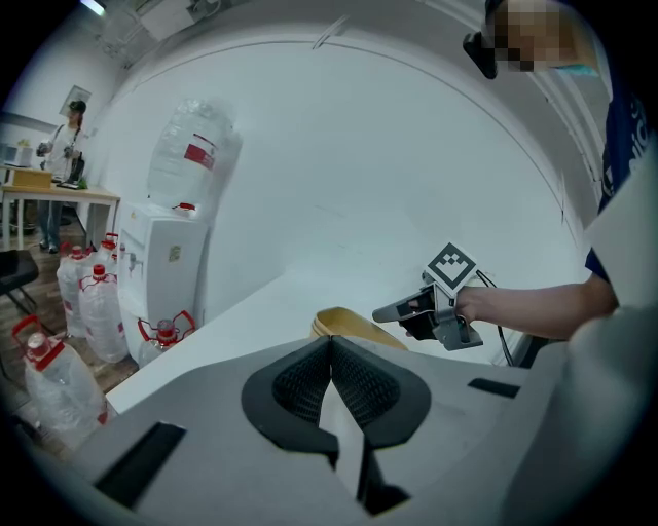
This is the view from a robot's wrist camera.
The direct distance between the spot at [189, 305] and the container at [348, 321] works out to 33 in.
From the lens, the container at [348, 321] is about 12 in away.
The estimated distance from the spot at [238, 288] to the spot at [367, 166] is 31 in.
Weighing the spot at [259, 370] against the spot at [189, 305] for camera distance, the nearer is the spot at [259, 370].
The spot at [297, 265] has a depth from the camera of 25 in.
